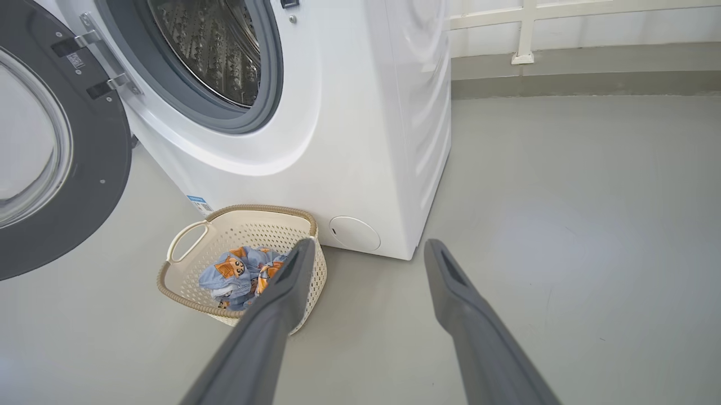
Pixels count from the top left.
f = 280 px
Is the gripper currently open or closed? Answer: The gripper is open.
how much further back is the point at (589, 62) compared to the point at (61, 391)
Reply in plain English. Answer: About 36.4 cm.
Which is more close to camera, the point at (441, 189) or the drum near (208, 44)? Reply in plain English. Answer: The drum near (208, 44) is in front.
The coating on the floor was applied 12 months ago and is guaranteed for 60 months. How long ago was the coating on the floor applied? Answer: 12 months ago.
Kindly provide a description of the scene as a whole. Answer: A white front-loading washing machine stands on a smooth grey floor with its round door swung open, revealing a metal drum. A perforated beige basket holding blue fabric with orange patterns rests against its base. Two dark grey gripper fingers extend into the foreground, and a white rail stands above a low grey ledge at the back.
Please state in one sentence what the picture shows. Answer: The picture shows a white front-loading washing machine with its door open and a beige basket of clothing on the floor in front of it, seen from above a pair of grey gripper fingers.
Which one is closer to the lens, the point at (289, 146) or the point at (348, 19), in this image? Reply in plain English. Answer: The point at (348, 19) is closer.
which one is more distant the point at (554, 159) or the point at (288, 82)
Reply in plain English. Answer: The point at (554, 159) is further away.
